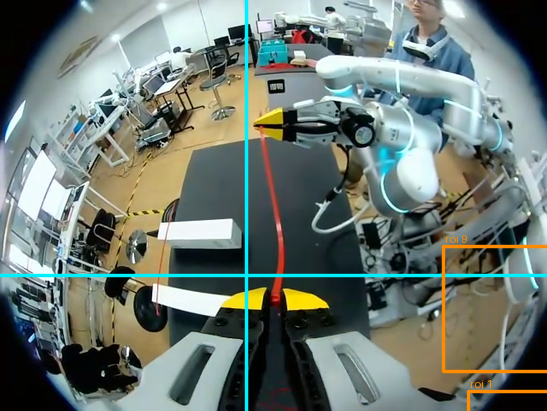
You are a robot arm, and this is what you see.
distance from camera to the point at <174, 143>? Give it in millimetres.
2134 millimeters.

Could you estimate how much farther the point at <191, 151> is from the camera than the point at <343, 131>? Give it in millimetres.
1712 millimeters.

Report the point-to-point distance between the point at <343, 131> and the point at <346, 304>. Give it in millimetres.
484 millimeters.

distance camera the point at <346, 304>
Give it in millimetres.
483 millimeters.

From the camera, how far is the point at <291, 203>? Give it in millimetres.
656 millimeters.

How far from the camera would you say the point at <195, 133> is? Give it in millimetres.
2169 millimeters.

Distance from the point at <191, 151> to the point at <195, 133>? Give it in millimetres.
392 millimeters.

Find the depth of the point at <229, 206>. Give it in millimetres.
671 millimeters.

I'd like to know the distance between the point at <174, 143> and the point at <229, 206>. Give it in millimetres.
2161 millimeters.

